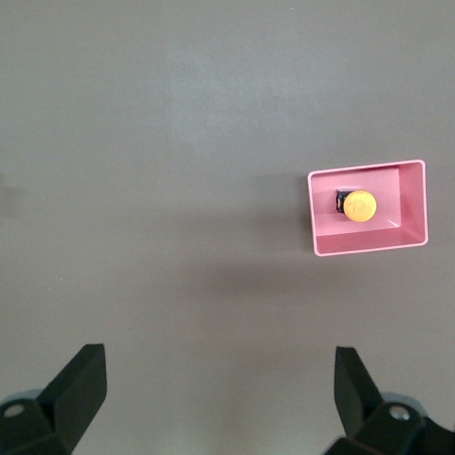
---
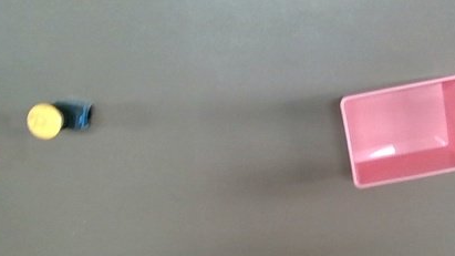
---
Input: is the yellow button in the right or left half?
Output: Left
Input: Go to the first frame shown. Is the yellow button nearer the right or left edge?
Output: Right
